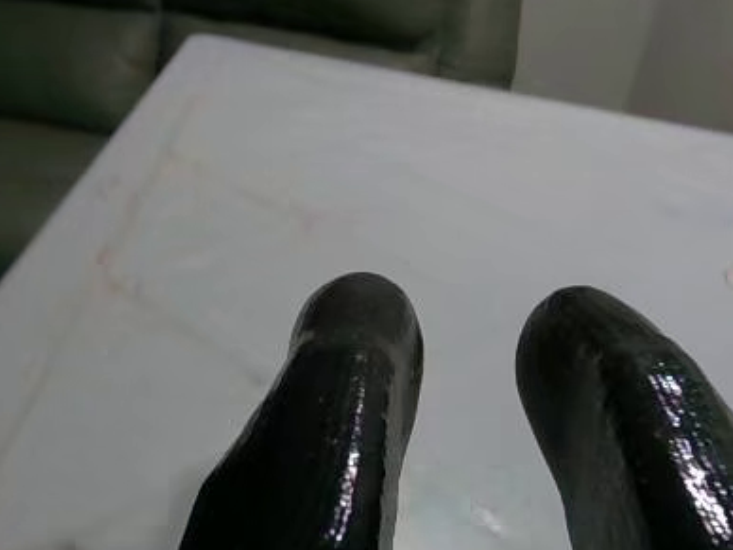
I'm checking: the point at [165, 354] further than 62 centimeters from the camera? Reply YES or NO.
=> NO.
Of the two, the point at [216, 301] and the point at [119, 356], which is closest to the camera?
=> point at [119, 356]
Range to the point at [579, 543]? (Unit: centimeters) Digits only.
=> 8.6
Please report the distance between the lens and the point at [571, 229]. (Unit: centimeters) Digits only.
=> 46.3
